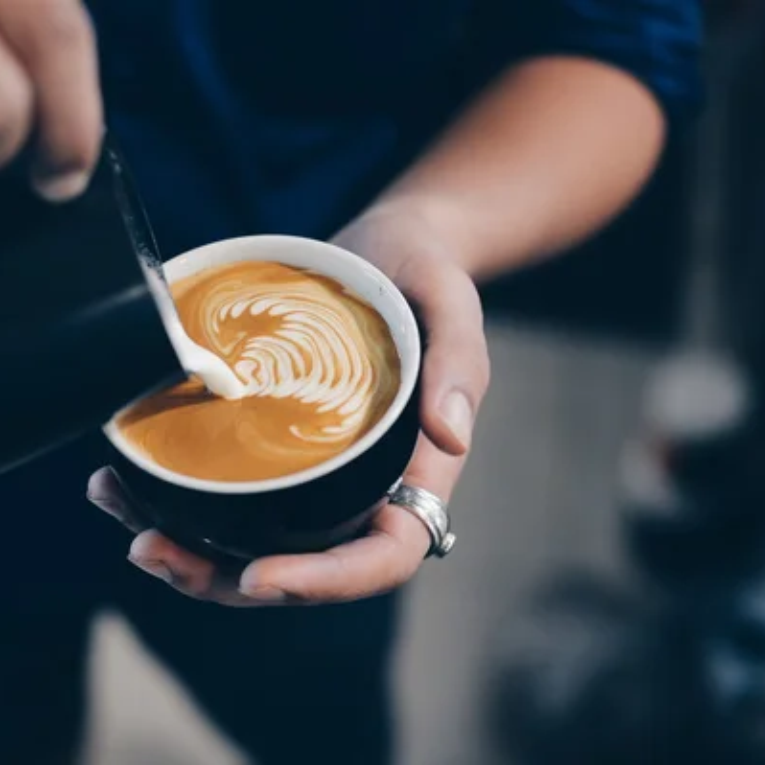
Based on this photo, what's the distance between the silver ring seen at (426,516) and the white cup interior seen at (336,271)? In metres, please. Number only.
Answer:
0.079
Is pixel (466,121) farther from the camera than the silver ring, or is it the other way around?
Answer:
pixel (466,121)
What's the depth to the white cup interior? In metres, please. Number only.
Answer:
0.528
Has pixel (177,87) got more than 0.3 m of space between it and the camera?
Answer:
yes
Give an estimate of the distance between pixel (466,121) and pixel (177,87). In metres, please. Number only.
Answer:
0.115
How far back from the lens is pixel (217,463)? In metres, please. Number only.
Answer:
0.483
